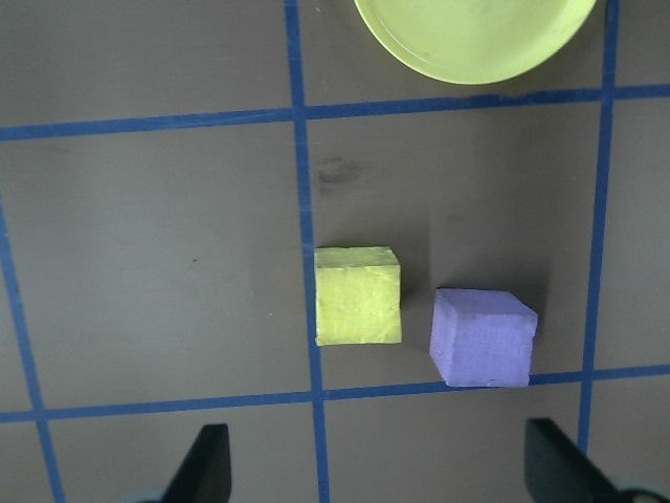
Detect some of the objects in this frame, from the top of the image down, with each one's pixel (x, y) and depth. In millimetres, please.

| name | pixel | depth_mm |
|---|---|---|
| yellow plate | [452, 41] | 352 |
| yellow cube | [358, 288] | 337 |
| purple cube | [479, 337] | 349 |

